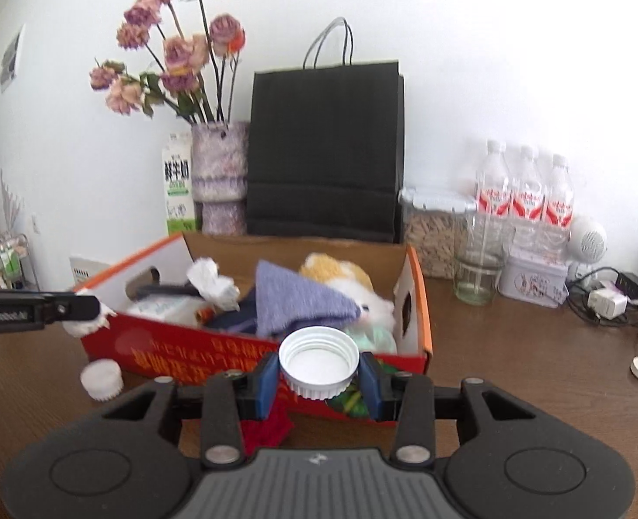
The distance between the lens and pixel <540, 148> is 450 mm.
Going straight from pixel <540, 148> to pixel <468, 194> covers 167 mm.
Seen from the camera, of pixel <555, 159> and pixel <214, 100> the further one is pixel <214, 100>.
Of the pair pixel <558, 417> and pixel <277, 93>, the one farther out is pixel <277, 93>.
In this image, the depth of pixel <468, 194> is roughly 528 mm.
